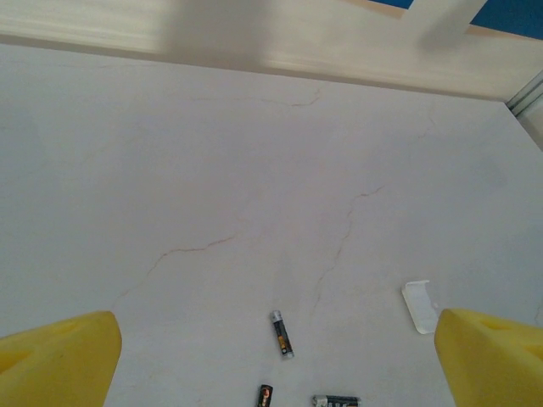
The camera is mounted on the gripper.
- What is the distance between the camera and pixel (130, 376)? Use a full sentence.
- The distance between the lens and pixel (130, 376) is 25.5 cm.
- Let me know whether pixel (124, 375) is farther from the camera than 61 cm. (Y/N)
- N
- Is pixel (260, 18) farther from the camera than pixel (30, 347)? (Y/N)
- Y
- how far pixel (130, 376) from pixel (260, 18)
Use a full sentence.
- Pixel (130, 376) and pixel (260, 18) sit about 45.5 cm from each other.
- How far is pixel (57, 242) from where the picture was taken? Use a full sentence.
- From where the picture was taken, pixel (57, 242) is about 29.4 cm away.
